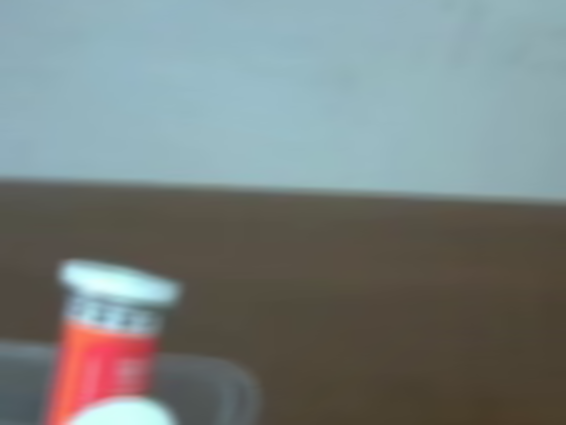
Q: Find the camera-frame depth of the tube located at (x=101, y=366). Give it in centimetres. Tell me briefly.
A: Roughly 22.6 centimetres from the viewpoint.
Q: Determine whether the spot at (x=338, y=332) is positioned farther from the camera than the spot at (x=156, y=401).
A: yep
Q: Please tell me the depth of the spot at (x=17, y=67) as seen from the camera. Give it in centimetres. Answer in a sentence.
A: The camera is 65.3 centimetres from the spot at (x=17, y=67).
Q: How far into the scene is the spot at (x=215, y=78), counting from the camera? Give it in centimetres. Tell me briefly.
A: Depth: 62.0 centimetres.
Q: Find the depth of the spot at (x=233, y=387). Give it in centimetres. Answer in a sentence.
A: The depth is 23.8 centimetres.
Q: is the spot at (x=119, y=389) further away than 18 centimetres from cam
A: yep
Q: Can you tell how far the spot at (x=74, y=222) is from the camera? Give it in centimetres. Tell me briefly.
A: Close to 60.9 centimetres.
